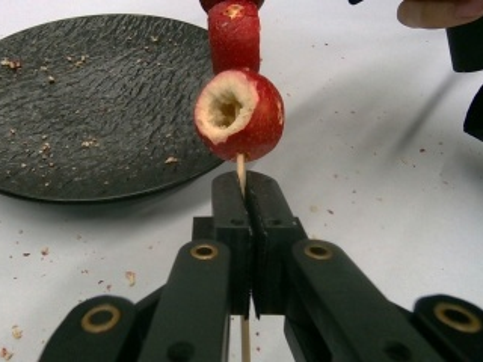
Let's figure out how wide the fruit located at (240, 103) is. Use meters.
0.027
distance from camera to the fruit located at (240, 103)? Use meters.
0.098
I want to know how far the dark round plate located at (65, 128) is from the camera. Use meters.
0.208
